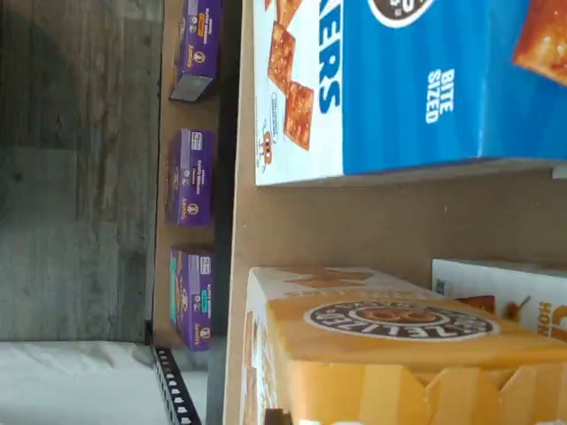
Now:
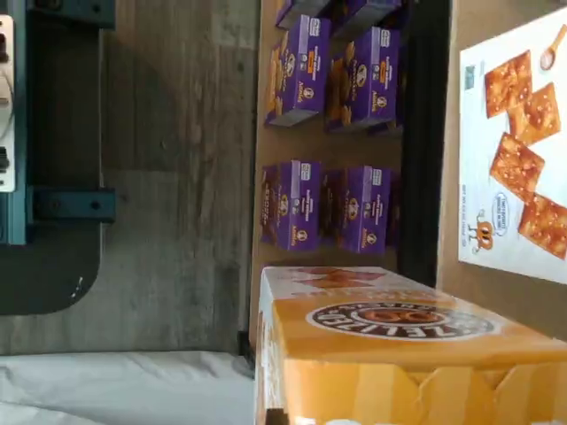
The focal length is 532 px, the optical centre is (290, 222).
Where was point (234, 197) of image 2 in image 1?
[140, 178]
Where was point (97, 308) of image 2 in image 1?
out of view
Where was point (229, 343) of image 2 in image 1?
[135, 332]
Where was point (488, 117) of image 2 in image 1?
[266, 8]
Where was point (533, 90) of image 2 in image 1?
out of view
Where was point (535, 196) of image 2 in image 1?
[291, 84]
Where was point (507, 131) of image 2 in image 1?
[275, 19]
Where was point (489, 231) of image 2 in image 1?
[269, 141]
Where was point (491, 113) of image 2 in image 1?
[267, 5]
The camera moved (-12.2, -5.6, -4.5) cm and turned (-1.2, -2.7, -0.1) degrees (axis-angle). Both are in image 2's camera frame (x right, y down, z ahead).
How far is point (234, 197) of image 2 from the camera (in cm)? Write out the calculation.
Match in image 1: (140, 178)
Lens distortion: small
Without the rotation = (140, 178) rotated by (1.2, 2.7, 0.1) degrees = (167, 167)
Disparity in x = 167 - 234 = -67 px
Pixels from centre = 167 - 290 = -123 px
Depth = (focal length * move right - pixels from centre * move ahead) / disparity = (532 * (-12.2) - (-123) * (-4.5)) / (-67) = (-6490.4 - 553.5) / (-67) = -7043.9 / (-67) = 105.1 cm
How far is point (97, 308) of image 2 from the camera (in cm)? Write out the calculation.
Match in image 1: out of view, so can't triangulate
Estimated depth ~ 100.0 cm
